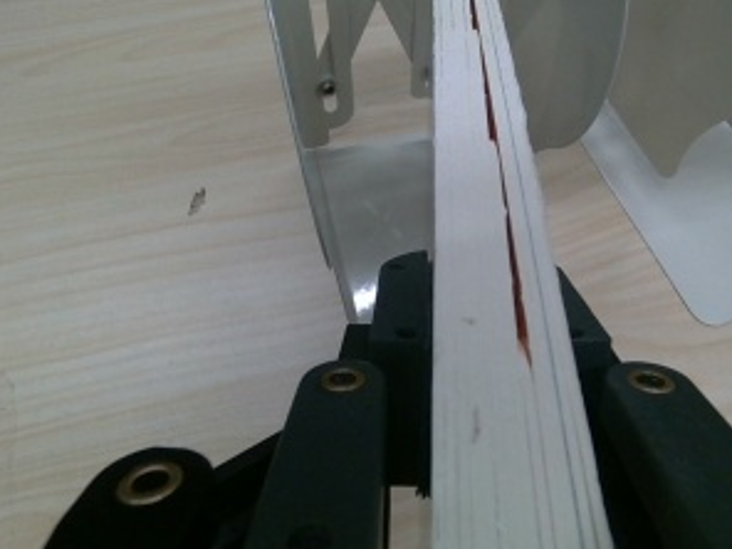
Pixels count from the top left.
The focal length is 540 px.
In this image, the depth of pixel (60, 317) is roughly 238 mm.
The camera sees pixel (374, 352) at a depth of 86 mm.
Relative to the camera, pixel (228, 315) sits at a depth of 235 mm.
The actual distance between pixel (60, 317) and pixel (228, 315) is close to 69 mm.
